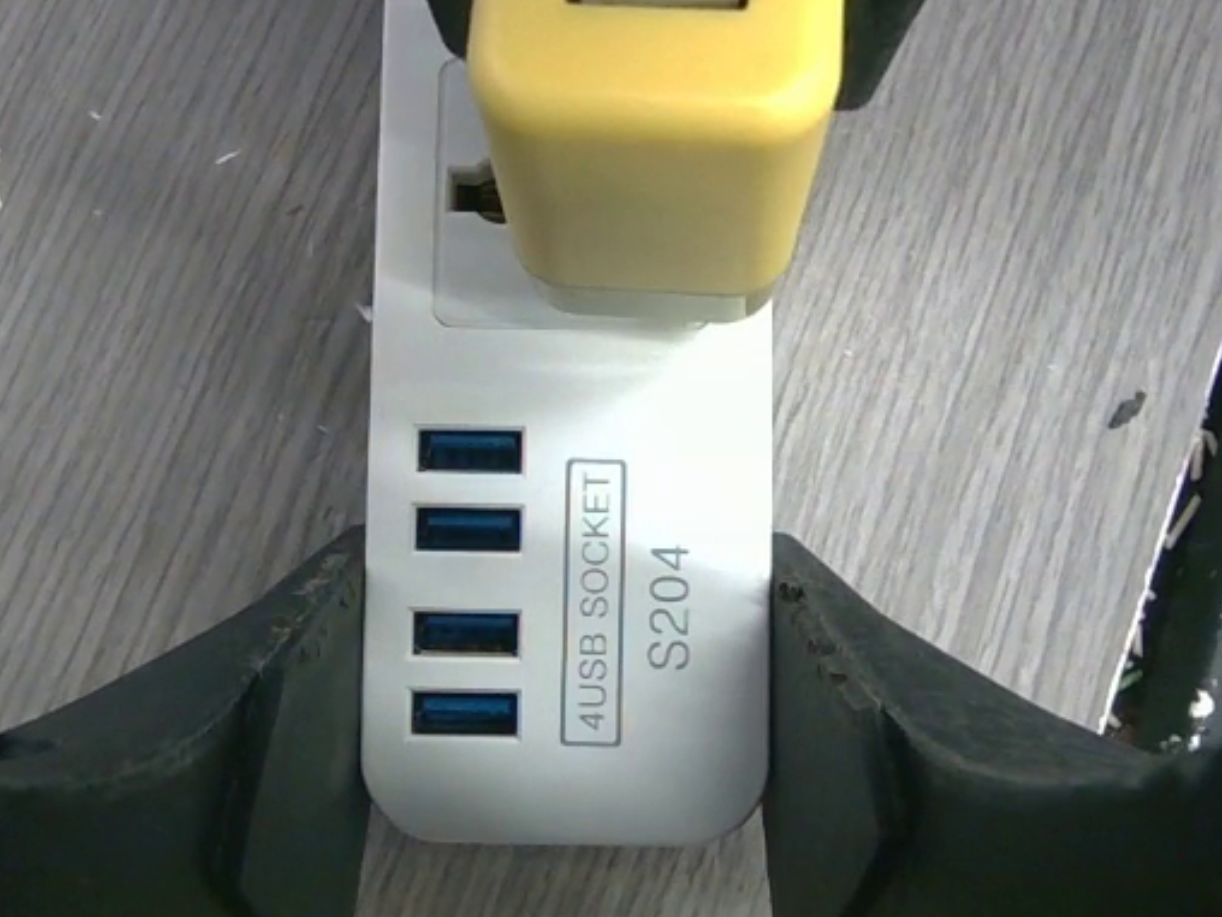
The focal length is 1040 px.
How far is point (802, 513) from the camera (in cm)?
15.9
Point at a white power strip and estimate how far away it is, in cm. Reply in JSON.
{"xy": [568, 429], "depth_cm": 12.5}
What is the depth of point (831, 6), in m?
0.07
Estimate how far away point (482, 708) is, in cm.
12.3
